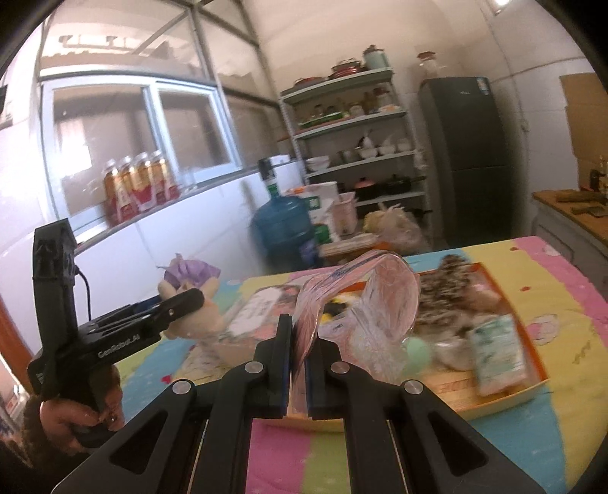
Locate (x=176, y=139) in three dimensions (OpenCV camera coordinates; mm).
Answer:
(-528, -520, 810)

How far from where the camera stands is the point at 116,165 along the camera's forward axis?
0.47 meters

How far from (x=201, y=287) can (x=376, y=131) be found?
84.32 inches

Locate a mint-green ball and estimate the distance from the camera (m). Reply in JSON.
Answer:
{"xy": [418, 351], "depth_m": 0.190}

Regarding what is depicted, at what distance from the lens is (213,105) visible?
1.06 metres

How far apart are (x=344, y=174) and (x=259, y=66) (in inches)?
57.21

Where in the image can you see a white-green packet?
(498, 353)

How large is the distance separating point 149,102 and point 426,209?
2.05 metres

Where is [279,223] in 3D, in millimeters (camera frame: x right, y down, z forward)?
(-88, -165, 1054)

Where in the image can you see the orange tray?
(528, 344)

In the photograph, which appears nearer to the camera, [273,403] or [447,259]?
[273,403]

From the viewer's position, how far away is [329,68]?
5.503ft

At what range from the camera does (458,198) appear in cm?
143.9

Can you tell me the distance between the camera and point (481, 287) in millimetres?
222

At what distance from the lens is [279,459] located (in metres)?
0.17

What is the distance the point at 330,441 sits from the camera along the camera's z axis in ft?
0.57

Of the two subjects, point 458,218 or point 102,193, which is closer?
point 102,193

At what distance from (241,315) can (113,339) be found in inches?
9.02

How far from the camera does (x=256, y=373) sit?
0.243 ft

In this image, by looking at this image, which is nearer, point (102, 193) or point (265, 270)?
point (102, 193)
